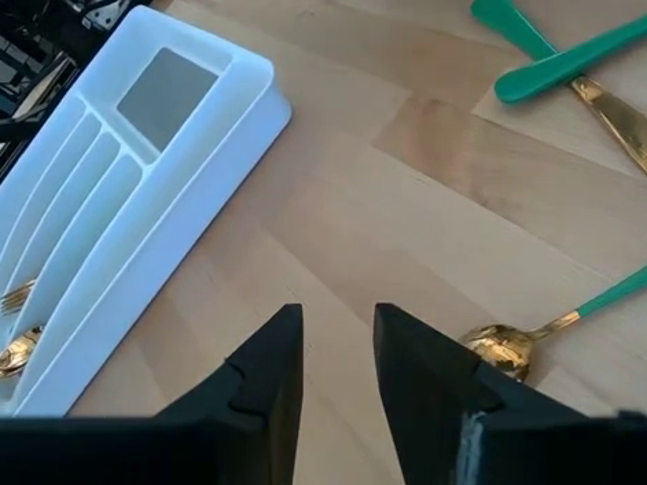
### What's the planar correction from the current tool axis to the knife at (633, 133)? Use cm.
It's 15.5 centimeters to the right and 3.2 centimeters up in the gripper's frame.

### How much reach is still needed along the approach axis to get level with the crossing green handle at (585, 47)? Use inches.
About 6.8 inches.

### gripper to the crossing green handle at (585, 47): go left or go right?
Right.

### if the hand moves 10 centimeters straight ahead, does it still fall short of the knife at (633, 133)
yep

